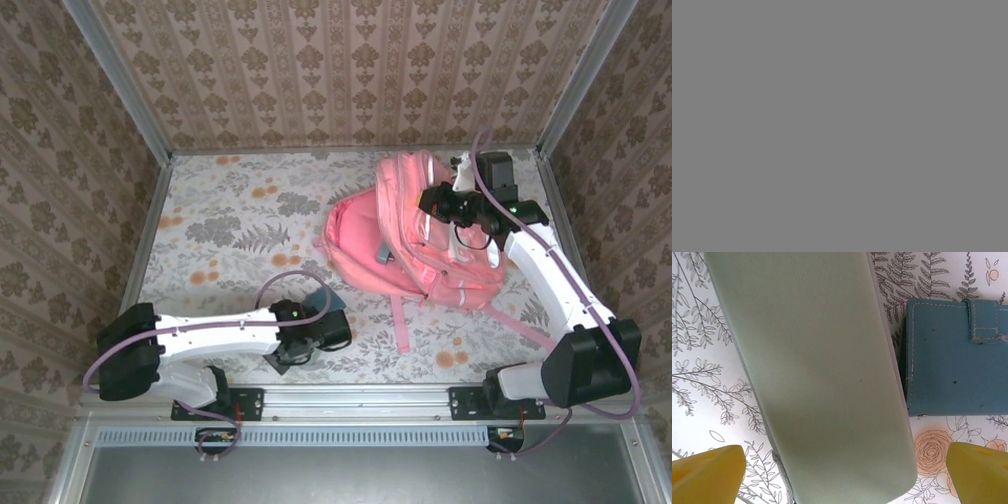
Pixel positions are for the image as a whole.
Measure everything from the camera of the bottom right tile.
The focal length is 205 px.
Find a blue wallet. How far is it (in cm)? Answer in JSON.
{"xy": [950, 357], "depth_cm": 13.1}
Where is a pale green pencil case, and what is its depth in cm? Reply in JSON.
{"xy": [819, 367], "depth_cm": 9.5}
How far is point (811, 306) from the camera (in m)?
0.09
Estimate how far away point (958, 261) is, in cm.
14.4
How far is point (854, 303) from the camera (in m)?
0.09
